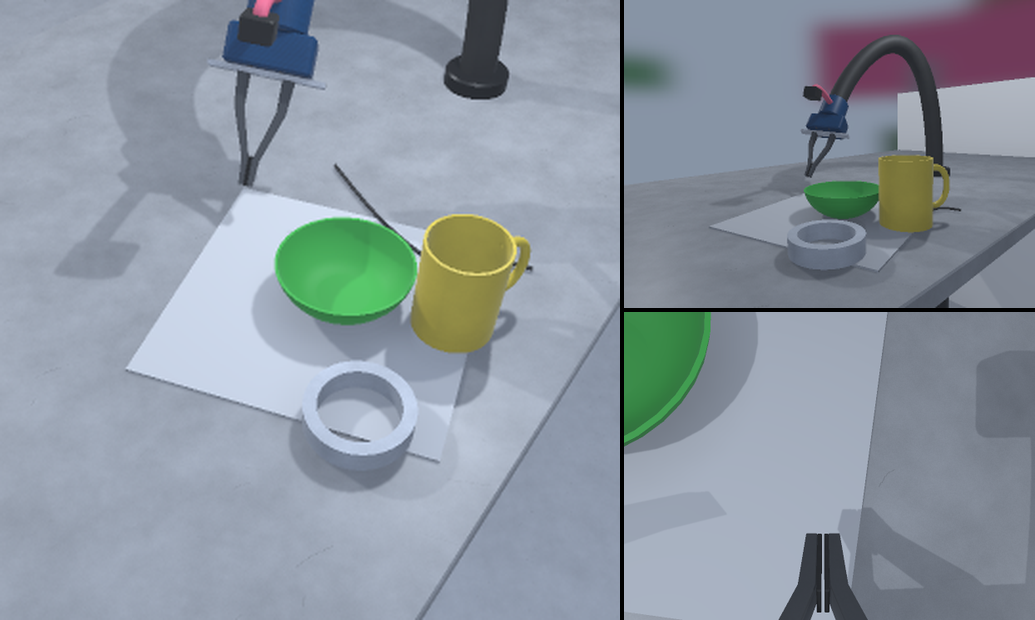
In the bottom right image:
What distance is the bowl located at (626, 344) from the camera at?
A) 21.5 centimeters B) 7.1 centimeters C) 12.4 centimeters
A

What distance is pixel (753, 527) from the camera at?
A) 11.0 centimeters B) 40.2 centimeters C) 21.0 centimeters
C

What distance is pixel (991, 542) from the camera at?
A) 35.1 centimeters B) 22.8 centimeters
B

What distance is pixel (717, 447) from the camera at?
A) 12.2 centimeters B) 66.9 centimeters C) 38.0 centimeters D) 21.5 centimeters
D

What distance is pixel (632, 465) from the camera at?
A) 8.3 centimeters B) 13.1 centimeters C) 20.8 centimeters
C

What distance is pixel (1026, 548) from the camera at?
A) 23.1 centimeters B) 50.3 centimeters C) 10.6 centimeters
A

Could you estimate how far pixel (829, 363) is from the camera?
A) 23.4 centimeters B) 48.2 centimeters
A

